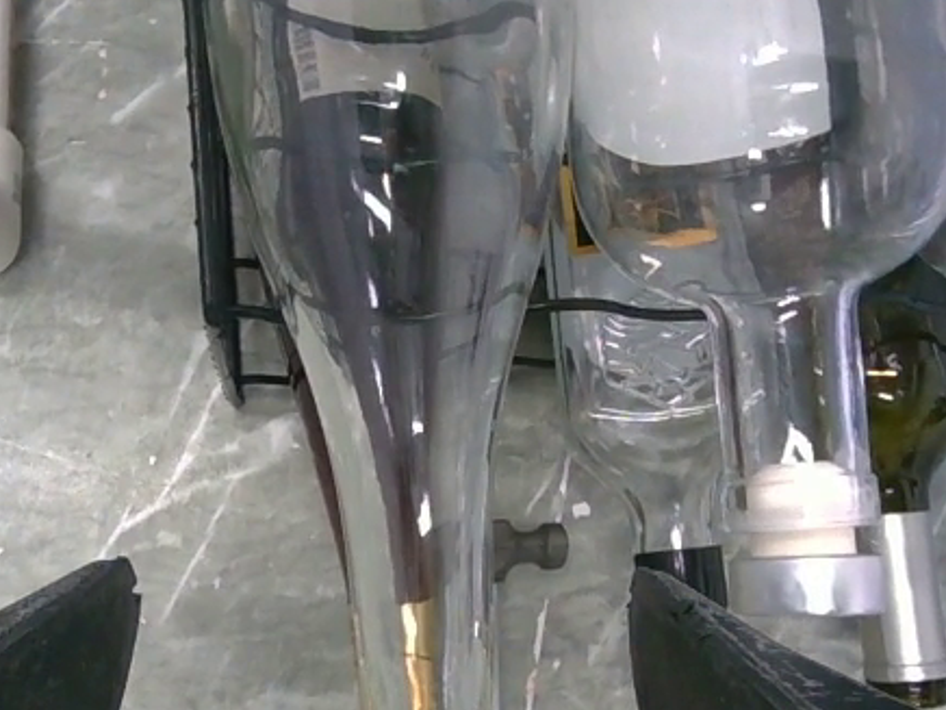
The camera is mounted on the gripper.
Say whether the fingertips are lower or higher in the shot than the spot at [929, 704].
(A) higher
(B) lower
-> (A)
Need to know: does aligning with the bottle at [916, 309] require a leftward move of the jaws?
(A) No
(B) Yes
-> (A)
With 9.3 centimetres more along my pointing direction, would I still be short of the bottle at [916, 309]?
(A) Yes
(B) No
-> (A)
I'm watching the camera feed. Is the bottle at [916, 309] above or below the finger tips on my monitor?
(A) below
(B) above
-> (B)
